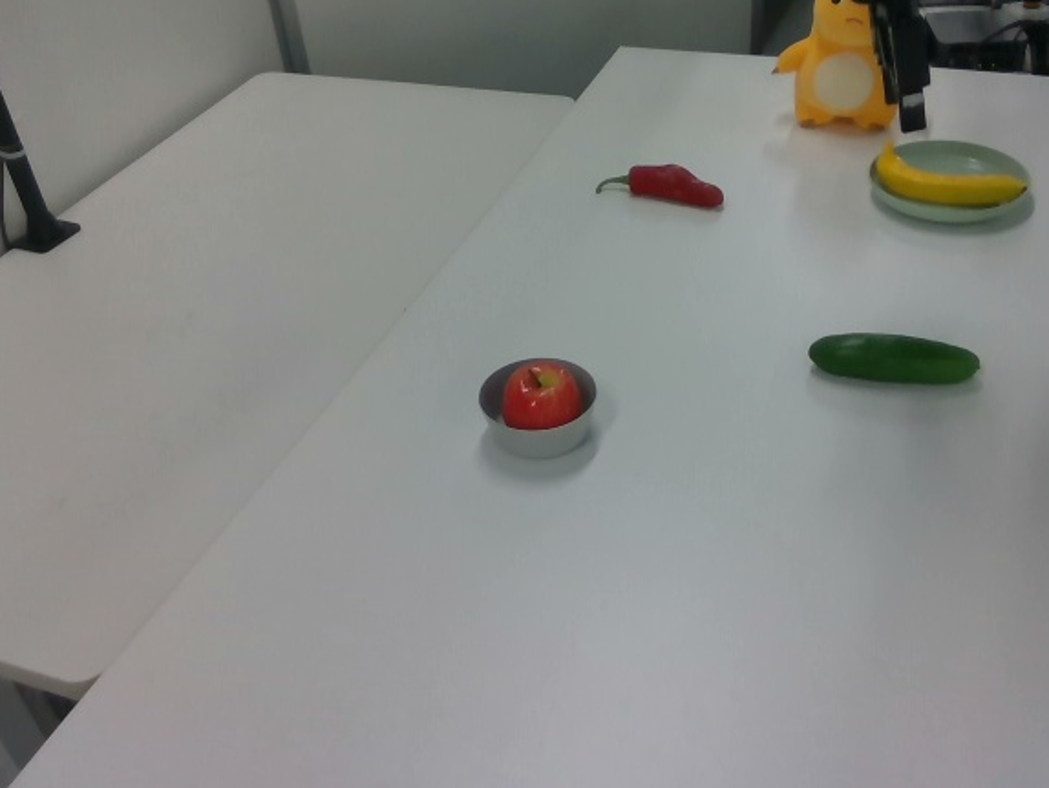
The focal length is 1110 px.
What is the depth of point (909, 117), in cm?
100.0
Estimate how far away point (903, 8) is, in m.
0.974
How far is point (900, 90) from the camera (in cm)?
97.2
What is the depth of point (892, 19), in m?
0.978
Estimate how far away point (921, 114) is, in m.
0.997
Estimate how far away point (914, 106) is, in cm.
99.5
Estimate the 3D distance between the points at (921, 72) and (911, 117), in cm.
4.8
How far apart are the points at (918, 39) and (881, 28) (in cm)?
5.7
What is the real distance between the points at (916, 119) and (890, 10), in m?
0.099
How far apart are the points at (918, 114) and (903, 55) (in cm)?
6.1
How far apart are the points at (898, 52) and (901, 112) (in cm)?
6.4
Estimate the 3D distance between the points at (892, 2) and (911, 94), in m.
0.080
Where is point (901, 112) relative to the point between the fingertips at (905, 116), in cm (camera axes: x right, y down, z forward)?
-1.9, 0.7, -5.0
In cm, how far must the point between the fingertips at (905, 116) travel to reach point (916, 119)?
5.6
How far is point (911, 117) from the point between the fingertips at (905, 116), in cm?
5.9
